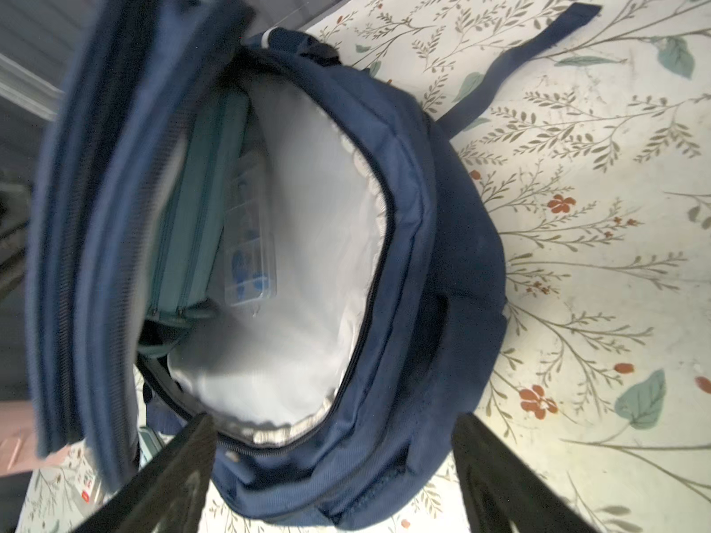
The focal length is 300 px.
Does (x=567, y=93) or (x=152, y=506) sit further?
(x=567, y=93)

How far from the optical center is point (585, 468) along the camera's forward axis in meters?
0.180

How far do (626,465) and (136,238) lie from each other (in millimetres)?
263

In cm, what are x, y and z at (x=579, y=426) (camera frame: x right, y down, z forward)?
(13.0, 8.7, 18.6)

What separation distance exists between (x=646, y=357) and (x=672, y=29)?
0.209 m

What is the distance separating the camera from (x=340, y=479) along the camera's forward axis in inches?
6.52

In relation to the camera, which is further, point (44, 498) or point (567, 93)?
point (44, 498)

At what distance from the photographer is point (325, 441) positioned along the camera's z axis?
16.9cm

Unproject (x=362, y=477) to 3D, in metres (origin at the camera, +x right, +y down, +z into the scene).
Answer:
(0.003, 0.113, 0.174)

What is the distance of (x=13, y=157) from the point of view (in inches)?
20.63

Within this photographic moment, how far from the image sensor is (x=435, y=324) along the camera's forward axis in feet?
0.576

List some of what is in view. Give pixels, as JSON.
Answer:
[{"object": "clear plastic box", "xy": [250, 231]}, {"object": "teal pouch", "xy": [197, 208]}]

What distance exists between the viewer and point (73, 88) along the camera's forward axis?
98mm

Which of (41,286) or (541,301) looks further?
(541,301)

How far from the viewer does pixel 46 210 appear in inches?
4.12

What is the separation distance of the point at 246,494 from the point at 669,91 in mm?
368

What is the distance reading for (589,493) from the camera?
0.177m

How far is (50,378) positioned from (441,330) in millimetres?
183
